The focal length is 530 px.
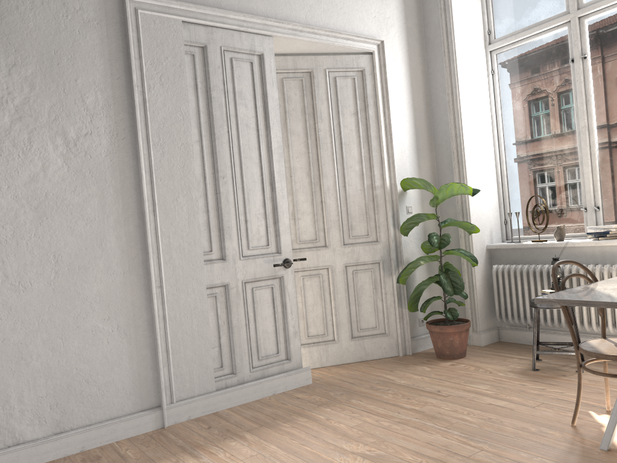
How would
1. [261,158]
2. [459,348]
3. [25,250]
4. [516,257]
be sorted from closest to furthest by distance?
[25,250]
[261,158]
[459,348]
[516,257]

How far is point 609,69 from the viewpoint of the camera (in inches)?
174

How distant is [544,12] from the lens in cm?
484

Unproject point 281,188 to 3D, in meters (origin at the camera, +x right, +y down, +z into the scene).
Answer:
(-0.22, -0.38, 4.29)

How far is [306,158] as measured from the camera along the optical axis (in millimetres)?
4804

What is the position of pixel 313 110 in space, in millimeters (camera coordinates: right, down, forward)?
(46, -1137, 4821)

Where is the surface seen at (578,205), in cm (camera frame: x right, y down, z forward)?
(239, -27, 473)

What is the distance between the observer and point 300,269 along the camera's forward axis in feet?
15.6

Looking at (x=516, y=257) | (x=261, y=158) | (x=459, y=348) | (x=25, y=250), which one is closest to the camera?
(x=25, y=250)

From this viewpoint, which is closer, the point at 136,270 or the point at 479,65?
the point at 136,270

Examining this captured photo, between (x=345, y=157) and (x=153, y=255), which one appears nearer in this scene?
(x=153, y=255)

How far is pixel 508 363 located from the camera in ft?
14.4

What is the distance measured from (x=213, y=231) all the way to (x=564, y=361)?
2972 mm

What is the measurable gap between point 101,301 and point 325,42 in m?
2.80

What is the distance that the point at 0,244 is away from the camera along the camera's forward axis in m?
3.11

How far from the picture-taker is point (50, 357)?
3.24 m

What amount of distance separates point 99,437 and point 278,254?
5.90 ft

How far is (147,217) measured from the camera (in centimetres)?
360

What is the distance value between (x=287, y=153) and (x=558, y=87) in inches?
98.4

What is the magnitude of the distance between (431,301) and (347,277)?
78cm

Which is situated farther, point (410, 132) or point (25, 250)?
point (410, 132)

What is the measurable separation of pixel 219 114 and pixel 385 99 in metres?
1.71

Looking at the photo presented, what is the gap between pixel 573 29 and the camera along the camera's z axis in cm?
460
